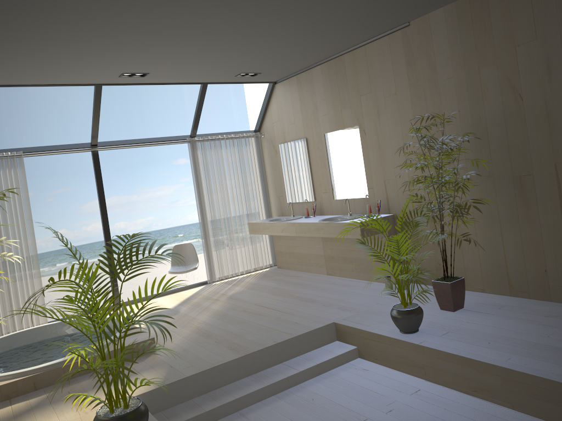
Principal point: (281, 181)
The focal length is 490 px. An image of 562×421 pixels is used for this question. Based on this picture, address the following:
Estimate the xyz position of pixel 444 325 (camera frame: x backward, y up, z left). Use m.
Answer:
(-3.90, -1.16, -1.32)

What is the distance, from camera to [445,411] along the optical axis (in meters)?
3.10

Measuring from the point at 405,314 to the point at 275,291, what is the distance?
240 cm

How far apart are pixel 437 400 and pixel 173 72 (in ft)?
14.1

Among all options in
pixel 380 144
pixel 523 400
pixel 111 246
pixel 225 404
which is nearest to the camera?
pixel 523 400

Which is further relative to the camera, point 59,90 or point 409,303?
point 59,90

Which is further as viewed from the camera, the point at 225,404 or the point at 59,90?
the point at 59,90

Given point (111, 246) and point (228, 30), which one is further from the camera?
point (111, 246)

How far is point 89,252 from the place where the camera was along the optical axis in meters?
15.8

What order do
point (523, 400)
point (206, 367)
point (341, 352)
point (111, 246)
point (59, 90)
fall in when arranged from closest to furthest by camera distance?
point (523, 400) → point (206, 367) → point (341, 352) → point (111, 246) → point (59, 90)

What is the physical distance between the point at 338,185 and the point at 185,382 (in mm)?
3307

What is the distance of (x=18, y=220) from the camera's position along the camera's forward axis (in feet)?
18.3

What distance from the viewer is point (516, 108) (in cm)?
415

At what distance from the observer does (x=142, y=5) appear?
3543 mm

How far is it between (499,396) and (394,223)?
8.35 feet

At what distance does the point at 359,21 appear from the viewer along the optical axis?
4.68 m

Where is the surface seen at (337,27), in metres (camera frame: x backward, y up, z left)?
(-4.78, 1.52, -0.55)

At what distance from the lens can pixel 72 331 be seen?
207 inches

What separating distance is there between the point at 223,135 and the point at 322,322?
3.66 metres

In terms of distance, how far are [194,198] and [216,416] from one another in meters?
14.0

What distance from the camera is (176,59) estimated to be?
5.11m

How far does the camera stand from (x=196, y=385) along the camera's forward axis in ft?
11.9

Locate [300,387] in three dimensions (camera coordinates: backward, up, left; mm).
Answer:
(-3766, -1598, -151)
